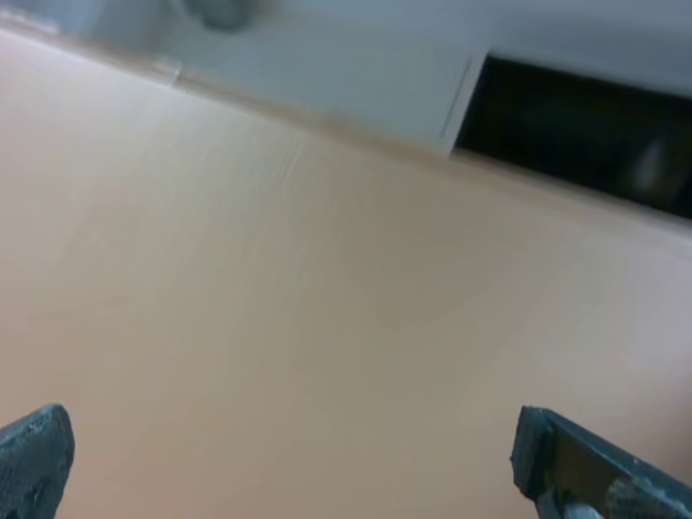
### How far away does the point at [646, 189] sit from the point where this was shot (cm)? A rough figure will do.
265

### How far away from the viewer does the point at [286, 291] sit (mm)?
732

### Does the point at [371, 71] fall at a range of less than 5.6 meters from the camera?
Yes.

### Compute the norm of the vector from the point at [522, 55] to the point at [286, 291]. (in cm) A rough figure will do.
257

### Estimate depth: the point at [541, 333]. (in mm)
698

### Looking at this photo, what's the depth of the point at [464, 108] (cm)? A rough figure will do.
262

